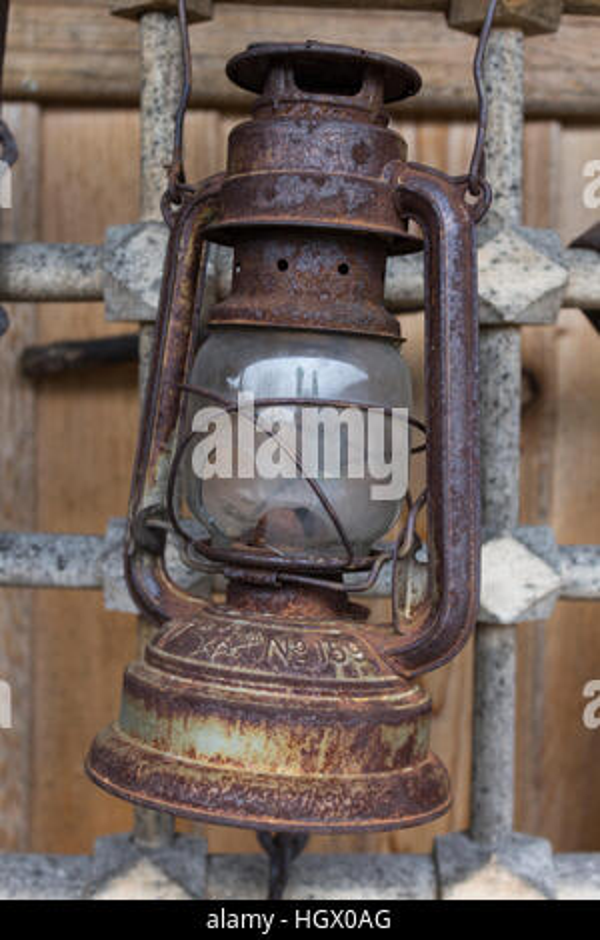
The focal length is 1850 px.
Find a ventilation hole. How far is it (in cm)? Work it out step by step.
Location: (329, 79)
Endpoints: (295, 75), (363, 81)
Size in pixels = sqrt((363 - 295)^2 + (81 - 75)^2) = 68 px
True size ≈ 2.3 cm
Distance = focal length * true size / size in pixels = 1850 * 2.3 / 68 = 62.6 cm
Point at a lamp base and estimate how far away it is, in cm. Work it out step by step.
Location: (271, 731)
Endpoints: (123, 711), (443, 767)
Size in pixels = sqrt((443 - 123)^2 + (767 - 711)^2) = 325 px
True size ≈ 10.1 cm
Distance = focal length * true size / size in pixels = 1850 * 10.1 / 325 = 57.5 cm
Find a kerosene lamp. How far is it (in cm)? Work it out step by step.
Location: (299, 535)
Endpoints: (269, 829), (335, 49)
Size in pixels = sqrt((335 - 269)^2 + (829 - 49)^2) = 783 px
True size ≈ 25.3 cm
Distance = focal length * true size / size in pixels = 1850 * 25.3 / 783 = 59.8 cm
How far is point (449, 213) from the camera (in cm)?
58.4
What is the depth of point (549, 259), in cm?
74.4
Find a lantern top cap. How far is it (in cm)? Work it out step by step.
Location: (329, 67)
Endpoints: (229, 61), (419, 77)
Size in pixels = sqrt((419 - 229)^2 + (77 - 61)^2) = 191 px
True size ≈ 6.2 cm
Distance = focal length * true size / size in pixels = 1850 * 6.2 / 191 = 60.1 cm
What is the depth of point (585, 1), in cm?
76.9
